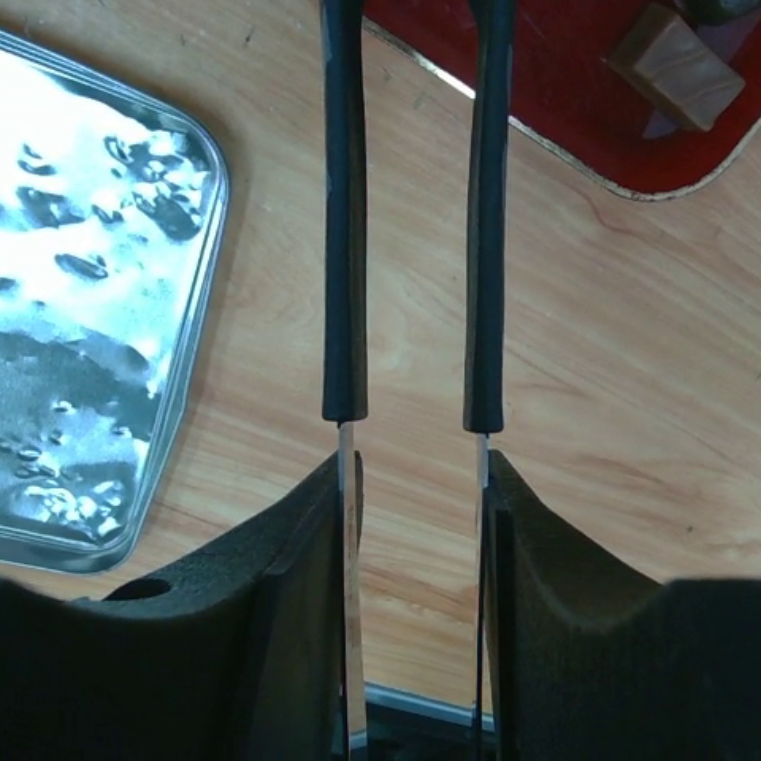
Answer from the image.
In camera coordinates, the shiny silver tray at pixel <5, 191> has a depth of 204 mm.
The fingertips would draw level with the red tray at pixel <579, 110> after a forward move of 121 mm.
The left-right offset of the chocolate at pixel <663, 59> with respect to the end effector is 68 mm to the right.
To line up with the red tray at pixel <579, 110>, the gripper must shift right.
I need to move sideways to line up with the shiny silver tray at pixel <5, 191>, and the move is 128 mm to the left.
